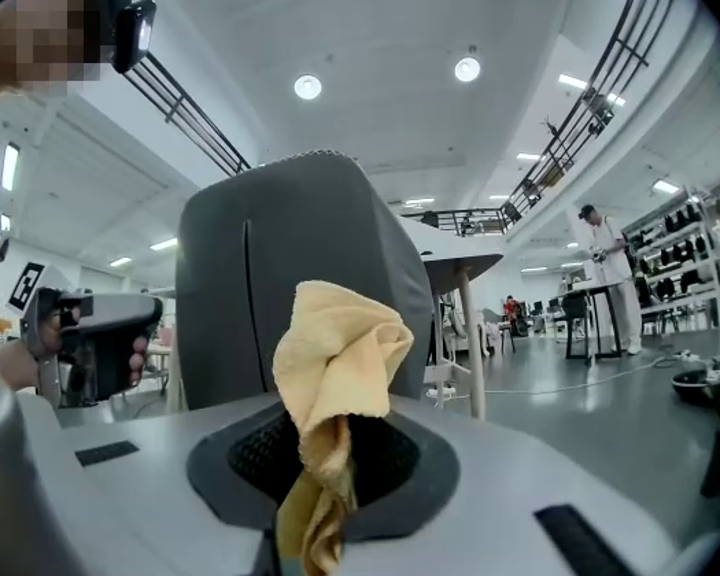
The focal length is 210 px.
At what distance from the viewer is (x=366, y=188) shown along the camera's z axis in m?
0.226

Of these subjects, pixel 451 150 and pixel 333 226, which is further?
pixel 451 150

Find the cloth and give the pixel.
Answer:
(338, 353)

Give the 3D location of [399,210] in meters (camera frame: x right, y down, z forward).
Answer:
(1.793, -3.378, 8.792)

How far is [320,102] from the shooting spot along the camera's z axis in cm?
403.7

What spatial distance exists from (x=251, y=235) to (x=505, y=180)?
30.788ft

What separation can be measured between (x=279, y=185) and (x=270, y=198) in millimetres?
19

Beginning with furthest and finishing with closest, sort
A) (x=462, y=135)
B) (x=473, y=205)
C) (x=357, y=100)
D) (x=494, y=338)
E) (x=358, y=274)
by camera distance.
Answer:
(x=473, y=205) > (x=462, y=135) > (x=357, y=100) > (x=494, y=338) > (x=358, y=274)

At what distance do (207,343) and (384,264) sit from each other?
270 mm

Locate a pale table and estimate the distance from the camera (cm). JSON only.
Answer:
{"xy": [468, 270], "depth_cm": 56.7}

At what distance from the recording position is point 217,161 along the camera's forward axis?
2.624m

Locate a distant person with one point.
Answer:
(605, 276)

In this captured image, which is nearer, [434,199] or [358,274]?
[358,274]

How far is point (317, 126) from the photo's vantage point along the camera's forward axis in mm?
4771

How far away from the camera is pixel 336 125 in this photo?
483.4cm

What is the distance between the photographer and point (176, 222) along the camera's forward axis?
2867 millimetres

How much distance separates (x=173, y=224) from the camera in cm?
287.3

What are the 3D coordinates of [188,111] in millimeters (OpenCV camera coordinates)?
(-2316, -2520, 1760)

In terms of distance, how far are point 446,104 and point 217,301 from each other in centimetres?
675.3

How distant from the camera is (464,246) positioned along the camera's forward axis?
397.8 centimetres
